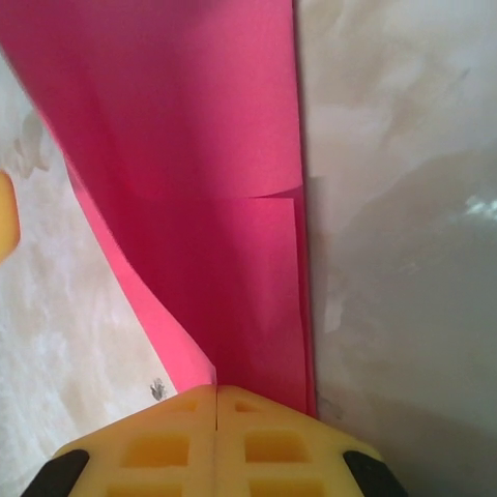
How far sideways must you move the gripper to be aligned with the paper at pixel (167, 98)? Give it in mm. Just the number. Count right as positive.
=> -12
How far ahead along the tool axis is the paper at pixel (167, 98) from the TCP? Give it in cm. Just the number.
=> 3.3
